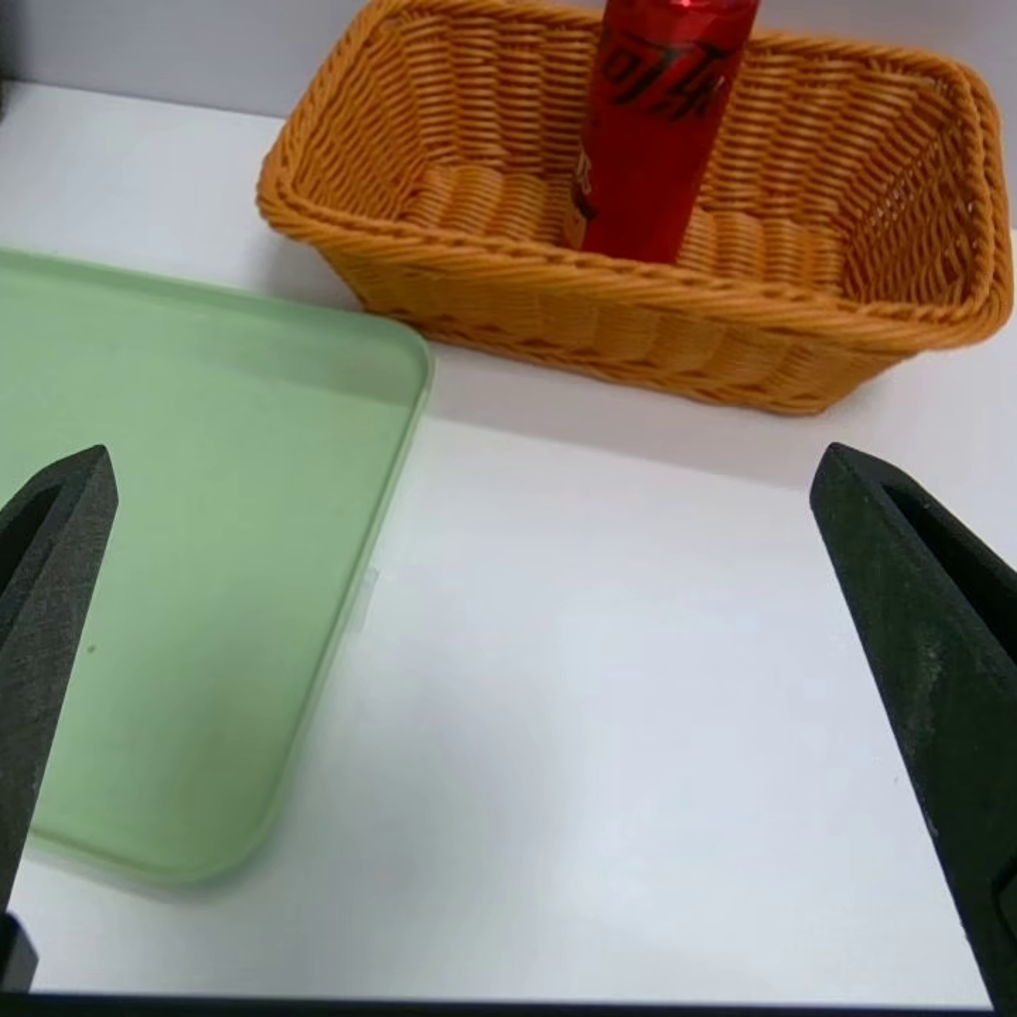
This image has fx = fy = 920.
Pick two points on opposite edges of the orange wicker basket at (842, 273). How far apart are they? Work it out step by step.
True size ≈ 29.1 cm
Edge pixels: (267, 158), (1009, 251)
Size in pixels = √((1009 - 267)² + (251 - 158)²) = 748 px
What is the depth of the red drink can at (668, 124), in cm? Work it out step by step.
True size ≈ 5.2 cm
Edge pixels: (589, 108), (716, 135)
Size in pixels = √((716 - 589)² + (135 - 108)²) = 130 px
Depth = focal length · true size / size in pixels = 920 · 5.2 / 130 = 36.8 cm
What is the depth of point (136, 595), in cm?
36.5
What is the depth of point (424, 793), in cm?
31.8
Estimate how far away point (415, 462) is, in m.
0.401
